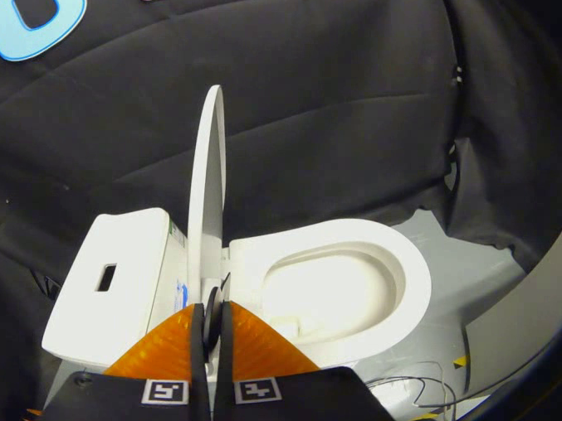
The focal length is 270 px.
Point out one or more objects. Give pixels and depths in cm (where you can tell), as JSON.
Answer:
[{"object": "tank", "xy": [113, 280], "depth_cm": 38.4}, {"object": "grey floor", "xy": [461, 280]}]

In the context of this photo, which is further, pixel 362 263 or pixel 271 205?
pixel 271 205

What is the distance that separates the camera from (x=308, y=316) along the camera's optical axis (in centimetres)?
71.1

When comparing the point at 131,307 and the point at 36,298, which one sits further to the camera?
the point at 36,298

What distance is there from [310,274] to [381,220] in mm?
690

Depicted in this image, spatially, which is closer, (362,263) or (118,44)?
(118,44)

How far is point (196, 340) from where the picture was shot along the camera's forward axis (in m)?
0.10

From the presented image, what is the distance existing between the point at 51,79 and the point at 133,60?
0.24 m

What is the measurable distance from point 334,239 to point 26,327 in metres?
1.48

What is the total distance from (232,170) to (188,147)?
0.15m

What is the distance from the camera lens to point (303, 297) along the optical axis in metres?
0.73

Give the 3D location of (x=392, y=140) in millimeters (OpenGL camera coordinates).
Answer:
(410, 268, -863)

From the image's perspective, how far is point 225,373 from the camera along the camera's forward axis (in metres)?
0.08

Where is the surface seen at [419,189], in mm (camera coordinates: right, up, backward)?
(667, 97, -1135)

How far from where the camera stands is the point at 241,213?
886 mm

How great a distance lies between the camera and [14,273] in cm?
76.5

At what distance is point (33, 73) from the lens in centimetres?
36.8

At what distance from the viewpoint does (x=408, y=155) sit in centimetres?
93.5
